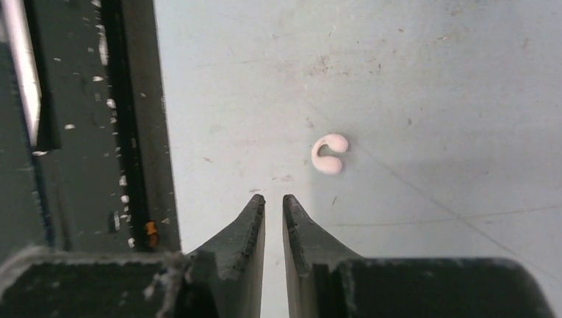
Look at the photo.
[INFO] the spot at pixel (380, 43) to the hooked earbud seen at (330, 154) dist: 3.2 inches
[INFO] depth to the hooked earbud seen at (330, 154): 8.7 inches
[INFO] the spot at pixel (216, 152) / the spot at pixel (489, 29) distance: 7.9 inches
[INFO] the spot at pixel (489, 29) range from camera: 8.3 inches
